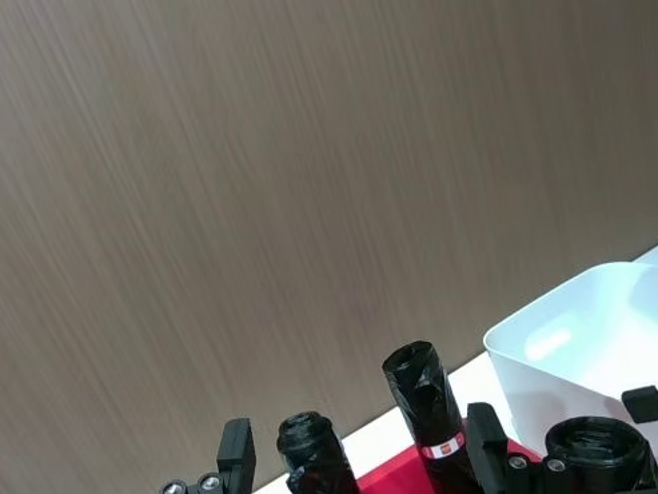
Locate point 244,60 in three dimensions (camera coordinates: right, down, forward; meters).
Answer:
(-0.081, -0.180, 0.513)

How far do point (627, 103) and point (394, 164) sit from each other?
1.271 feet

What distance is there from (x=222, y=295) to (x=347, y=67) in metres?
0.271

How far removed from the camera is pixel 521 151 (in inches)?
26.20

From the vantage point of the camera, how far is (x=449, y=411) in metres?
0.392

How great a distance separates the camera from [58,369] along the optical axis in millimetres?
474

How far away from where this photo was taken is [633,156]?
2.455 ft

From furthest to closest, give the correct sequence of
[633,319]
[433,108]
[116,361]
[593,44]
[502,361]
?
1. [593,44]
2. [433,108]
3. [633,319]
4. [116,361]
5. [502,361]

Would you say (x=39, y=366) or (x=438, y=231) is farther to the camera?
(x=438, y=231)

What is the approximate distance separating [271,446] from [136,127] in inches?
14.02

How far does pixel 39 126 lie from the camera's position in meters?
0.448

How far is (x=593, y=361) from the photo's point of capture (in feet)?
1.803

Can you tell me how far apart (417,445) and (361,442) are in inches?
7.89

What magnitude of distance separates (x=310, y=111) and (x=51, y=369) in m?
0.347

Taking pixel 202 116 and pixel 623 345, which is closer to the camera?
pixel 202 116

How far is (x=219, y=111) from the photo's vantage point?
0.508 meters

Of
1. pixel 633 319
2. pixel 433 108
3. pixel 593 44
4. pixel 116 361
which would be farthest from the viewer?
pixel 593 44

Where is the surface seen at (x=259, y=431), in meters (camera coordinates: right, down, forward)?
(-0.075, 0.199, 0.562)

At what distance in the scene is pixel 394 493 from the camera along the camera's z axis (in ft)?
1.399

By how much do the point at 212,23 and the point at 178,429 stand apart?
39.6 cm

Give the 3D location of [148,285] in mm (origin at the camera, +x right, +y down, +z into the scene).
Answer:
(-170, 36, 499)

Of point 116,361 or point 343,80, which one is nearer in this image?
point 116,361

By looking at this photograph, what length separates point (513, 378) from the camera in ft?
1.483
